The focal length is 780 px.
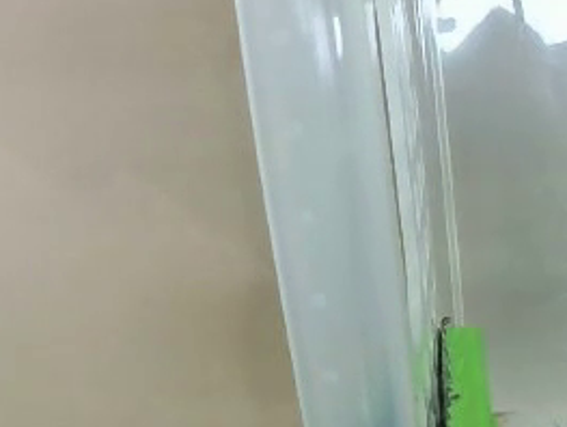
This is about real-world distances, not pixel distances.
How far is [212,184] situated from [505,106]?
6.8 centimetres

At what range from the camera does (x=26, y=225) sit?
0.195 meters

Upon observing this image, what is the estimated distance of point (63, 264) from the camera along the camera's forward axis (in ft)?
0.646

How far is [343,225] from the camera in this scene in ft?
0.280

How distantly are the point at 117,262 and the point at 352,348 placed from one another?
0.373 ft

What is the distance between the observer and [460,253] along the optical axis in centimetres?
17.4

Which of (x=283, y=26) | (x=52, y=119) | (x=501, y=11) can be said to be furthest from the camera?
(x=52, y=119)

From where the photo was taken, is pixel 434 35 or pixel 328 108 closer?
pixel 328 108

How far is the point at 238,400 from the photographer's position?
0.201 meters

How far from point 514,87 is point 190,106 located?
0.071m

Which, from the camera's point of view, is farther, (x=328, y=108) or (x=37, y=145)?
(x=37, y=145)

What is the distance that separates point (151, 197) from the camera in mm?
185

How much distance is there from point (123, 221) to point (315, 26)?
0.120m

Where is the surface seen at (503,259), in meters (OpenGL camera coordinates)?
(0.049, -0.011, -0.172)

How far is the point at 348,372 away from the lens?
0.092 meters

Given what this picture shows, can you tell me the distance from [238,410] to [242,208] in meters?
0.057

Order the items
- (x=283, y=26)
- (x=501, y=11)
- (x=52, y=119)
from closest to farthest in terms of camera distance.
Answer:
(x=283, y=26)
(x=501, y=11)
(x=52, y=119)

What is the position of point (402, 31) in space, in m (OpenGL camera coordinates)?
(0.024, 0.037, -0.153)

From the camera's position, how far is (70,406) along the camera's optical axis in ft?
0.702

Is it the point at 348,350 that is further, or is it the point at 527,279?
the point at 527,279

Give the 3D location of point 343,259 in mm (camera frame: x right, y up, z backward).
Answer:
(7, -5, -87)

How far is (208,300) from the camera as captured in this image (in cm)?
19.1
